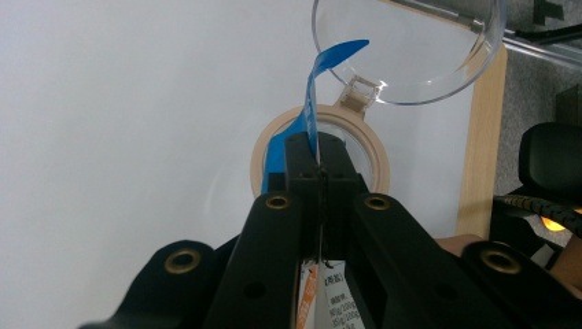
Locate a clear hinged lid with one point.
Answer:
[411, 47]

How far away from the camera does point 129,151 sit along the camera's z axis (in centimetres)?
25.3

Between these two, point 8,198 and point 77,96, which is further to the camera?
point 77,96

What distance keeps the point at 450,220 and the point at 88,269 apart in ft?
0.997

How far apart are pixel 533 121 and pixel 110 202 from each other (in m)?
1.433

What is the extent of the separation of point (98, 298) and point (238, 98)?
19.6 centimetres

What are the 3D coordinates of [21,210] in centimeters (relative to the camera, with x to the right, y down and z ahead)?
(-21.2, 3.6, 23.3)

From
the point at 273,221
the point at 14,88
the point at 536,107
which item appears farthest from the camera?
the point at 536,107

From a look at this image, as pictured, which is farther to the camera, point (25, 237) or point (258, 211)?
point (25, 237)

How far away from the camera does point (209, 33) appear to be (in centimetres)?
29.0

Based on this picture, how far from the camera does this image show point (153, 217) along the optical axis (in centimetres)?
24.1

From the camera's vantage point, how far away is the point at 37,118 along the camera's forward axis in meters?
0.252

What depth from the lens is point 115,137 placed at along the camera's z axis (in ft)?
0.836

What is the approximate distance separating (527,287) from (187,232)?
22.9 cm

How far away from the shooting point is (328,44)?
0.153 meters

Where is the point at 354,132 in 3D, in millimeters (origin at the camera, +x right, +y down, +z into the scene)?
(38, -20, 179)

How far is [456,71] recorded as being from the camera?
0.141m

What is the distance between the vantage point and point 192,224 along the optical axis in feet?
0.798
